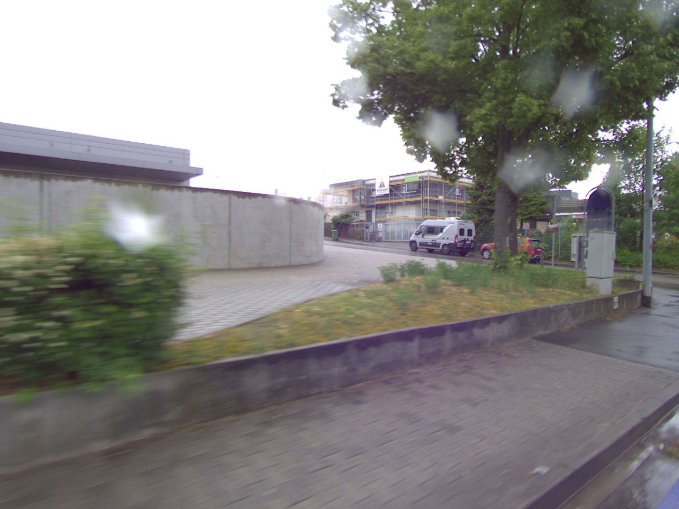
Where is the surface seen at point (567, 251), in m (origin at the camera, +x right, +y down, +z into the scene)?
(14.86, -0.21, 27.77)

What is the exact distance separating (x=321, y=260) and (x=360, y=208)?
39.8 metres

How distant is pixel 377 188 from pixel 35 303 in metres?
51.1

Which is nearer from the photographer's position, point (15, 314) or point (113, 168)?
point (15, 314)

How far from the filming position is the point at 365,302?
223 inches

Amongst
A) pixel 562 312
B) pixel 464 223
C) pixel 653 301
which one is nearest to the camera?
pixel 562 312

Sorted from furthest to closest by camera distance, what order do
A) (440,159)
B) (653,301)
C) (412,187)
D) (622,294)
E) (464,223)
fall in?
1. (412,187)
2. (464,223)
3. (440,159)
4. (653,301)
5. (622,294)

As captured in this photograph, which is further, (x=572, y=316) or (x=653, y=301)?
(x=653, y=301)

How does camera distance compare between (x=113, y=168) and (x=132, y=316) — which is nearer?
(x=132, y=316)

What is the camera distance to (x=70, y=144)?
109 ft

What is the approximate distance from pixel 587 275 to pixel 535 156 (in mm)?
5623

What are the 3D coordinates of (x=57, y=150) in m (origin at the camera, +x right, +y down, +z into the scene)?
(-18.10, -6.44, 28.53)

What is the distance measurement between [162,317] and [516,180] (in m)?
11.5

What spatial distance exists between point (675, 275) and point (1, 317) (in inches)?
1052

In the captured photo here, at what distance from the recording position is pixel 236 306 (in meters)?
6.33

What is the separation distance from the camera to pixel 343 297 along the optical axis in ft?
19.2

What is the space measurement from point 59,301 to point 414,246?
1256 inches

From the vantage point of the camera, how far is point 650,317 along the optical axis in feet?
27.1

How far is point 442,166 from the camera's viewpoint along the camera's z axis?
16.1 metres

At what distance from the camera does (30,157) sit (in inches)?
1256

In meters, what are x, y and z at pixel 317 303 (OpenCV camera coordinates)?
(-0.26, 0.58, 5.32)

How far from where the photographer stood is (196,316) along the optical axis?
5.55 m

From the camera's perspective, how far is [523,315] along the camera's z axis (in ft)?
20.2
